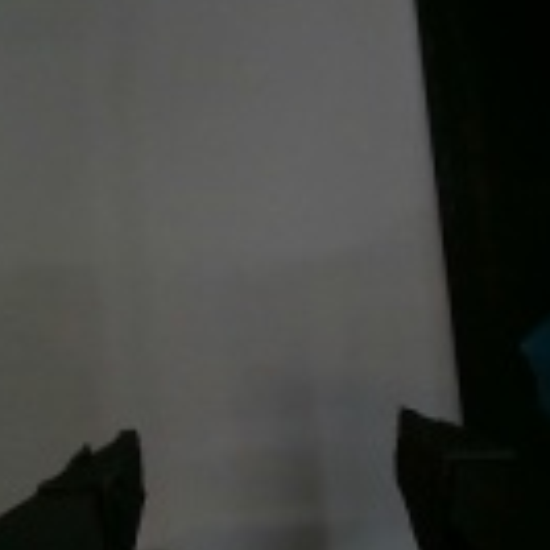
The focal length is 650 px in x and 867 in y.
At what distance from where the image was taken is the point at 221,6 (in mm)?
213

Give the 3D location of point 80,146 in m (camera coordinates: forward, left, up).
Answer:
(0.206, 0.062, 0.030)

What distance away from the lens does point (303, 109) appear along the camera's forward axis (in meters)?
0.211

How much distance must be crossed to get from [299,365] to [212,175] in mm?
53

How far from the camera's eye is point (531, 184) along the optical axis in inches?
8.33

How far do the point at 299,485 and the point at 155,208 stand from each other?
0.261 feet

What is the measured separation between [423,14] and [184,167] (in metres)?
0.084

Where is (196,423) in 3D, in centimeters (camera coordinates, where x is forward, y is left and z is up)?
(20.0, 2.5, -3.5)

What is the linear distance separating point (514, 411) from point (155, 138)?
0.130 meters

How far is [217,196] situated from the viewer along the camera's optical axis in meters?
0.207

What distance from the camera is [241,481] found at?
7.82 inches

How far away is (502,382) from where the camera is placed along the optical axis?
0.673 feet

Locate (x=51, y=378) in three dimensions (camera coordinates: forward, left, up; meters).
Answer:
(0.199, 0.070, -0.024)

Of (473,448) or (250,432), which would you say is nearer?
(473,448)

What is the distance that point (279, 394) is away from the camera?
202 mm

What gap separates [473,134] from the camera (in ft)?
0.696

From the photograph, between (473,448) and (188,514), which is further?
(188,514)

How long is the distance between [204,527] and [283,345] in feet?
0.162

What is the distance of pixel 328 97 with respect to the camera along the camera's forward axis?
8.33 inches

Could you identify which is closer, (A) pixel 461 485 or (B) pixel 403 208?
(A) pixel 461 485
